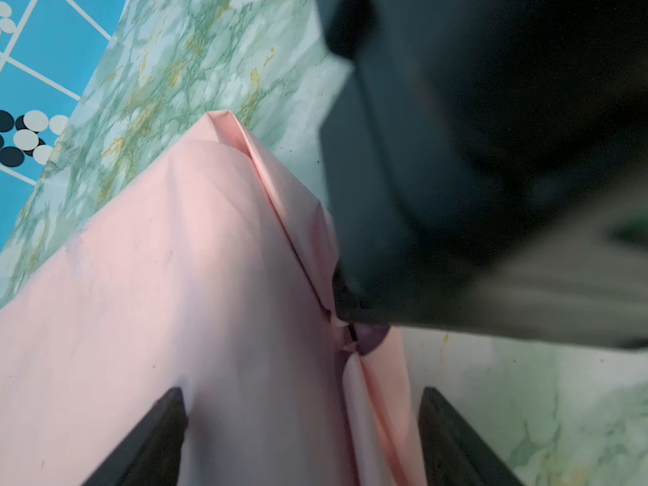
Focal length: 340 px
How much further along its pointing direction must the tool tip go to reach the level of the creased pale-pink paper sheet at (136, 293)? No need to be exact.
5cm
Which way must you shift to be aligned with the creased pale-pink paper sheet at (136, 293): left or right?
left
